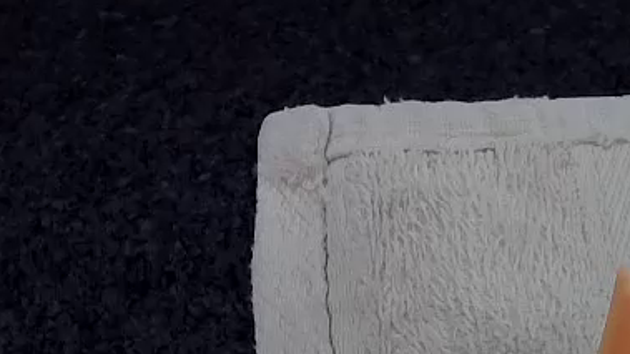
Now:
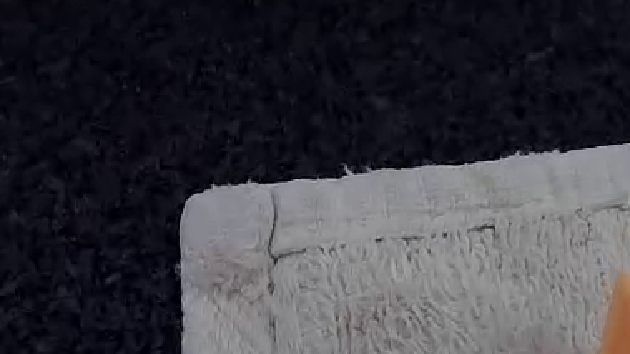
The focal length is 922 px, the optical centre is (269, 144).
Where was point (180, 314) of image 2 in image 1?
[254, 202]
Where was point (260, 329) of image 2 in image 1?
[314, 213]
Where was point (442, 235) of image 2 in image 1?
[454, 152]
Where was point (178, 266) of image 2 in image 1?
[256, 166]
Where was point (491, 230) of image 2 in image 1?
[492, 151]
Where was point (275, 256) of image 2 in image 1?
[329, 159]
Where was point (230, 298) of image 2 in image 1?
[293, 189]
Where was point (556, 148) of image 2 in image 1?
[546, 96]
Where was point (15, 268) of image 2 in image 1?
[129, 166]
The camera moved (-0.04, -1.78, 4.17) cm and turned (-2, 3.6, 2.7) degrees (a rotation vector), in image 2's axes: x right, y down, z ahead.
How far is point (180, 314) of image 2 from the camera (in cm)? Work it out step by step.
Match in image 1: (254, 202)
Lens distortion: small
Without the rotation = (254, 202) rotated by (2, -3.6, -2.7) degrees = (198, 172)
Disparity in y = 172 − 314 = -142 px
Pixels from centre = 172 − 144 = 28 px
Depth = (focal length × move down − pixels from centre × move ahead) ÷ disparity = (922 × (-1.78) − 28 × 4.17) ÷ (-142) = (-1641.16 − 116.76) ÷ (-142) = -1757.92 ÷ (-142) = 12.4 cm
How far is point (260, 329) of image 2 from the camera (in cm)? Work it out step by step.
Match in image 1: (314, 213)
Lens distortion: small
Without the rotation = (314, 213) rotated by (2, -3.6, -2.7) degrees = (258, 180)
Disparity in y = 180 − 329 = -149 px
Pixels from centre = 180 − 144 = 36 px
Depth = (focal length × move down − pixels from centre × move ahead) ÷ disparity = (922 × (-1.78) − 36 × 4.17) ÷ (-149) = (-1641.16 − 150.12) ÷ (-149) = -1791.28 ÷ (-149) = 12.0 cm
